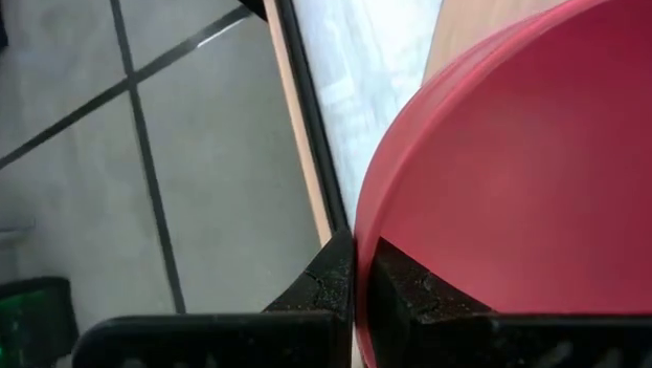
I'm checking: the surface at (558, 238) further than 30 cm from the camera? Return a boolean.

false

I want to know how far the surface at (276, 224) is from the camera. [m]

about 1.346 m

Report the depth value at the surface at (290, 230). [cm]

about 132.0 cm

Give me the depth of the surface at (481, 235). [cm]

about 13.5 cm

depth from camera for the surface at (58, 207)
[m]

about 1.915 m

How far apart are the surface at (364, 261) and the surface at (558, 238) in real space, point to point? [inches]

about 3.9 in

